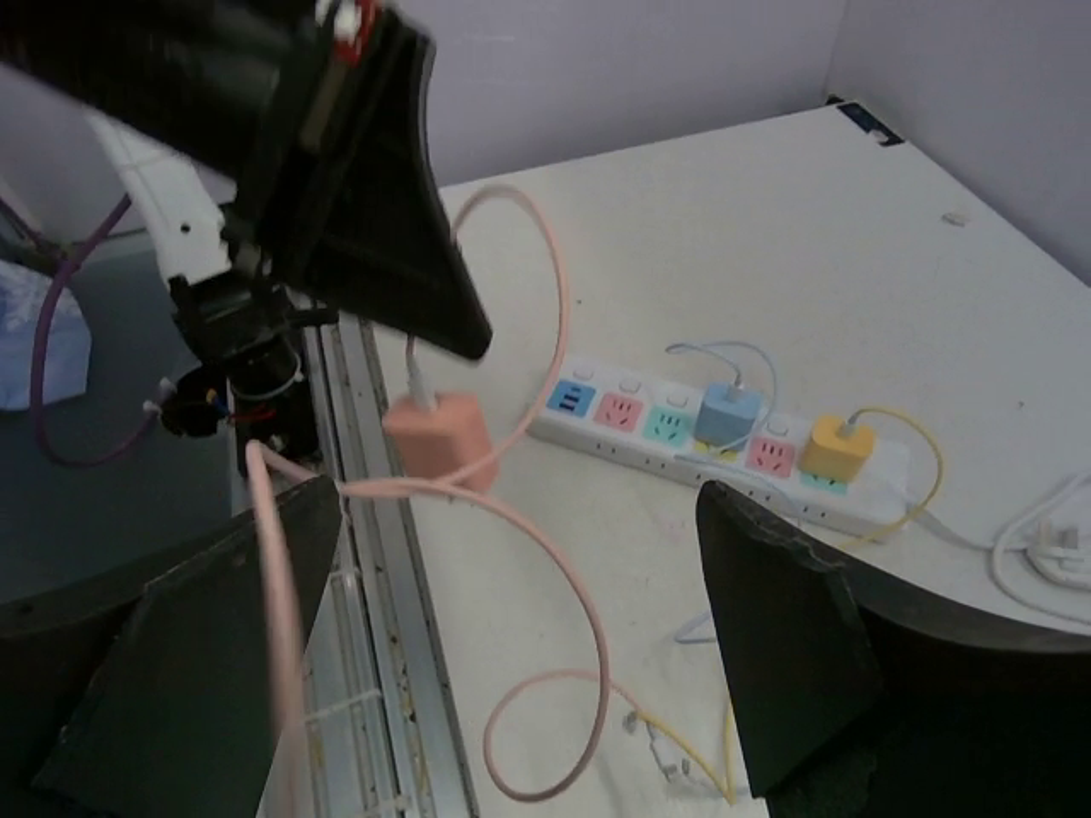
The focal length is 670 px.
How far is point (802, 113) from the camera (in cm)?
89.0
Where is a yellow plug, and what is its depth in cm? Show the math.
Pixel: (836, 455)
Opposite edges: (809, 440), (867, 459)
Size in pixels = √((867 − 809)² + (459 − 440)²) = 61 px
Real size ≈ 4.2 cm
Distance from the camera = focal length × real size / size in pixels = 670 × 4.2 / 61 = 46.1 cm
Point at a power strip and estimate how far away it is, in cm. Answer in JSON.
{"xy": [631, 418], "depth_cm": 55.1}
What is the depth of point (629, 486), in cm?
54.6
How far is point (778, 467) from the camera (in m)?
0.516
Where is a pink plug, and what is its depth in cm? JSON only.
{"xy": [445, 438], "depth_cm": 28.9}
